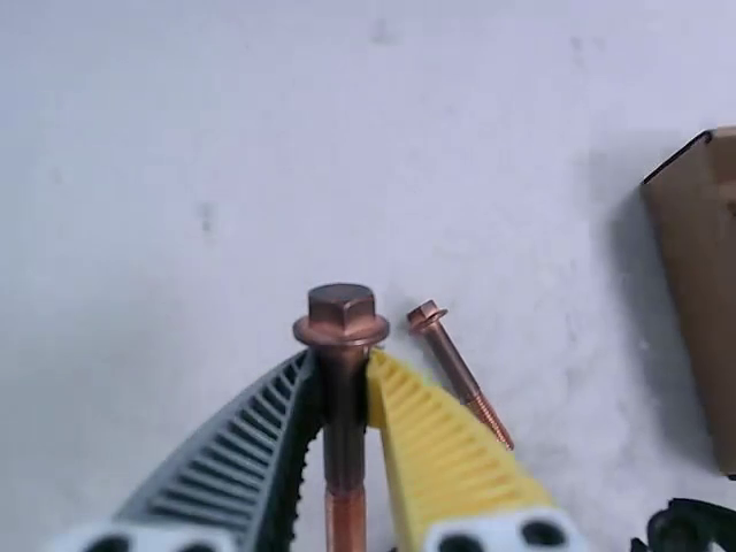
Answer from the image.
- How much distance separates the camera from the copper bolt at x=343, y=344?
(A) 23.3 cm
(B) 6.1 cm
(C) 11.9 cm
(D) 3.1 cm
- (C) 11.9 cm
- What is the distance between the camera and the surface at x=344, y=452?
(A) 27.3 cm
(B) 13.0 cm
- (B) 13.0 cm
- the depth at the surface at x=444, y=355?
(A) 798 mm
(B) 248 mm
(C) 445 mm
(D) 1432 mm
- (B) 248 mm
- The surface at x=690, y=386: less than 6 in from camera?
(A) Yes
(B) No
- (B) No
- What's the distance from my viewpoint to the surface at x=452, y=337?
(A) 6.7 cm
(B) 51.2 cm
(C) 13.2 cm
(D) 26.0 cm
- (D) 26.0 cm
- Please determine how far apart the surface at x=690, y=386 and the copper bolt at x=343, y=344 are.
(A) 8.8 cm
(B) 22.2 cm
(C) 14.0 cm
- (B) 22.2 cm
